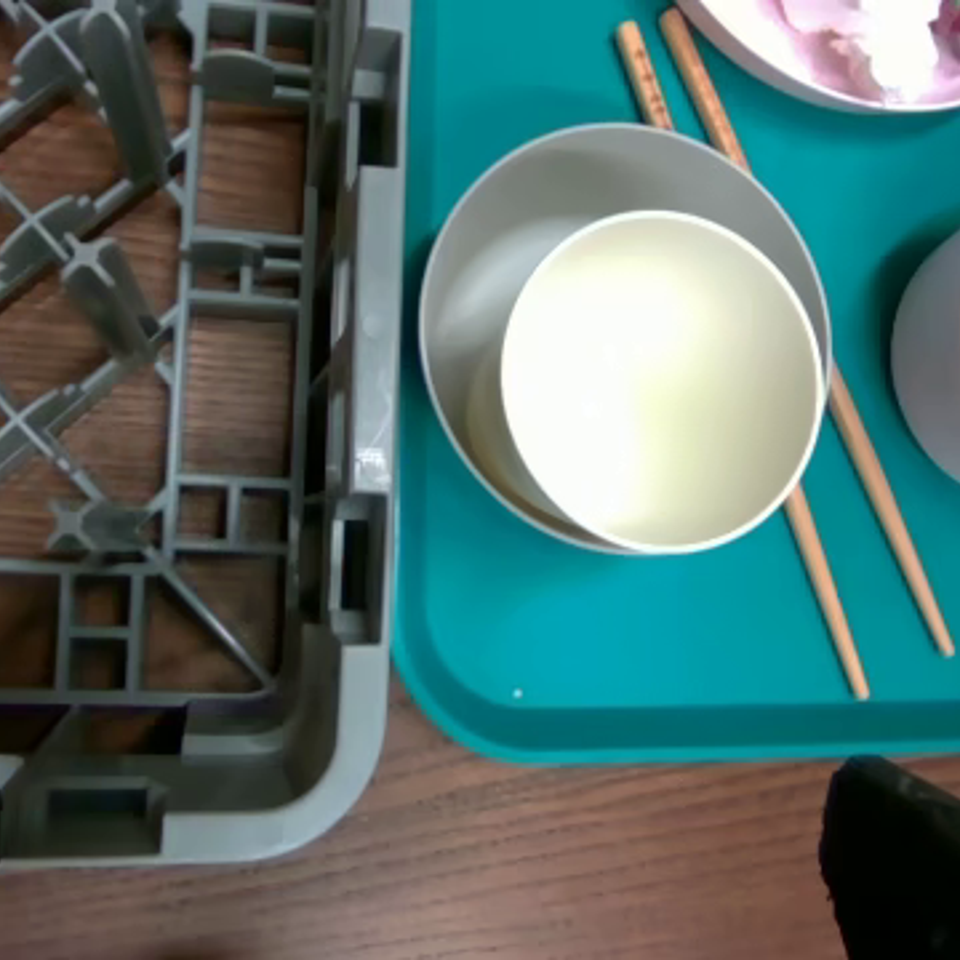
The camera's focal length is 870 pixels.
Along the image's vertical axis, the dish rack at <225, 798> is displaced from the white cup at <652, 385> in this direction: down.
Moving the dish rack at <225, 798> over to the white cup at <652, 385> requires a horizontal shift in the frame to the right.
